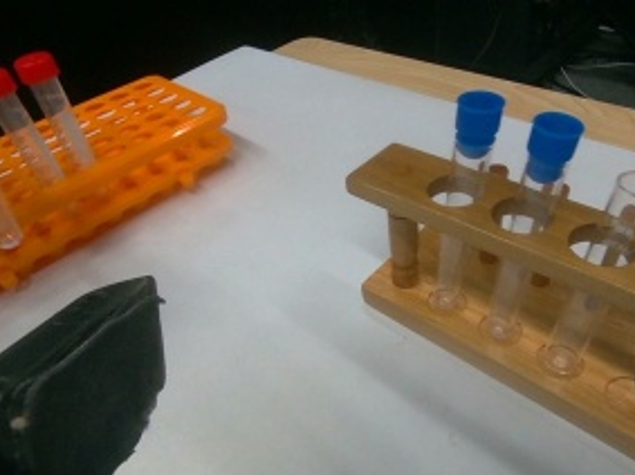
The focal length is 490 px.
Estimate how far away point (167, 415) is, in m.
0.240
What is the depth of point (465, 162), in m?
0.180
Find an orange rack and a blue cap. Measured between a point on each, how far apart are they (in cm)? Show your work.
Orange rack: pixel (160, 140), depth ≈ 34.7 cm
Blue cap: pixel (557, 133), depth ≈ 15.4 cm
Gap in the image plane ≈ 20.7 cm
Depth gap = 34.7 - 15.4 = 19.3 cm
Distance = √(gap in the image plane² + depth gap²) = √(20.7² + 19.3²) = 28.3 cm
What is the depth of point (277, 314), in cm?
27.8
